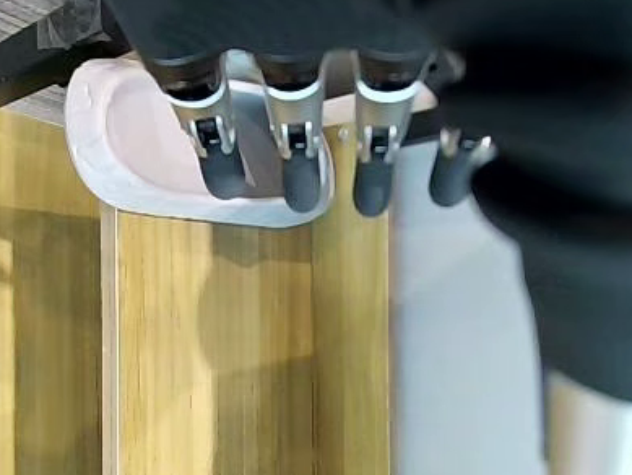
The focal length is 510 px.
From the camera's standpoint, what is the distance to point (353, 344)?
444 mm

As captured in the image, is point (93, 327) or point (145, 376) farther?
point (93, 327)

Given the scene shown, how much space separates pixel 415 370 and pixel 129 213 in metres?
0.270

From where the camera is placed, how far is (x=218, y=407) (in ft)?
1.206

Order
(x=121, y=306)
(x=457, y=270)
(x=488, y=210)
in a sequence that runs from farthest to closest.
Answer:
(x=457, y=270) > (x=121, y=306) > (x=488, y=210)

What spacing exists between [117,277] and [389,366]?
0.226m

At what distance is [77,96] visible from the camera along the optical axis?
281 mm

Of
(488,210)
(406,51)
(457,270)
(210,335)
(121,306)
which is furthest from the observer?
(457,270)

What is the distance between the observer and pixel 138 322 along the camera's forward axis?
32.1cm

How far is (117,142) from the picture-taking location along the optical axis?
0.933ft

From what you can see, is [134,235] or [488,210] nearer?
[488,210]

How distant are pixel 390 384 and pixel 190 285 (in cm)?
21.0

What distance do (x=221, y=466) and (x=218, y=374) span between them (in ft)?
0.215

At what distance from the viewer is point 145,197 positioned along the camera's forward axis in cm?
30.5

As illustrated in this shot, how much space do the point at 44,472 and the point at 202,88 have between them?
0.424 meters

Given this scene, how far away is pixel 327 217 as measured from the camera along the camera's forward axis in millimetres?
467

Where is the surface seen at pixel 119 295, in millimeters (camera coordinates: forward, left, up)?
(313, 114, -35)

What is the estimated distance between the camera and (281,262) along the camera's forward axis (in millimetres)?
437

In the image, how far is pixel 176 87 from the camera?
0.126m

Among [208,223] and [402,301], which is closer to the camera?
[208,223]

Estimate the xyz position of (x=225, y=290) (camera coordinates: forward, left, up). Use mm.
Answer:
(381, 66, -40)

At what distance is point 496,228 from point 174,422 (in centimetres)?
31.8

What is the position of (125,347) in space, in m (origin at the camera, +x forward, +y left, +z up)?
(0.313, 0.112, -0.066)
